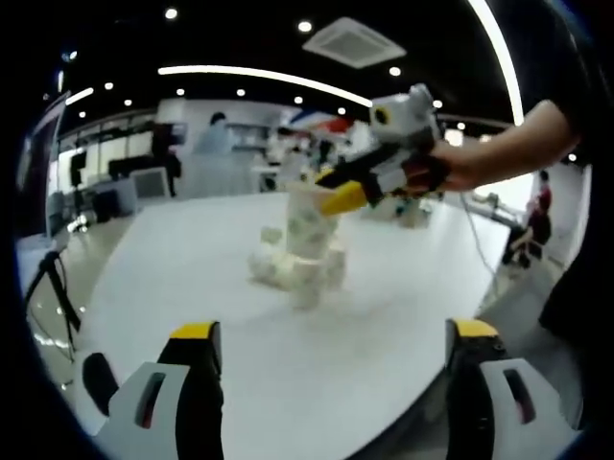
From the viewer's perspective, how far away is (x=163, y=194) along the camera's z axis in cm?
146.1

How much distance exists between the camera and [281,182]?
2.838m

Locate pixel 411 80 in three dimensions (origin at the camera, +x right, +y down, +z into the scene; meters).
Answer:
(1.609, -3.036, 2.873)

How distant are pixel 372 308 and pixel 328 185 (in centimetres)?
22.4

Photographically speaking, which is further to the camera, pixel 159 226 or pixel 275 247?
pixel 159 226

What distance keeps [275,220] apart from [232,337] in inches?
21.02

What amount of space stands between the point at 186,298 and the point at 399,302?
1.308 feet

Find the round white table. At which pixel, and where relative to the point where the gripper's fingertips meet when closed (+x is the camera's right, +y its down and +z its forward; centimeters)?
(173,278), offset (-31.9, 3.8, 20.2)

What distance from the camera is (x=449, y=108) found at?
3565mm

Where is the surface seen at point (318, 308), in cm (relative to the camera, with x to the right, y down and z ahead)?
(-1.6, 12.3, 33.3)

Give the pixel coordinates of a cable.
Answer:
(478,245)

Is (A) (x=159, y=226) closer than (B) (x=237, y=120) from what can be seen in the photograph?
Yes

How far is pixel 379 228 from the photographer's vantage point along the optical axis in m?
0.785

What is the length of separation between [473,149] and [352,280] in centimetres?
33.5

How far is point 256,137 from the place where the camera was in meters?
4.438

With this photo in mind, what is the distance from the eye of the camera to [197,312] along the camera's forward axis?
0.265m

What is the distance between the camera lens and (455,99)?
3.018 meters

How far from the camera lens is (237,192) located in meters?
1.120
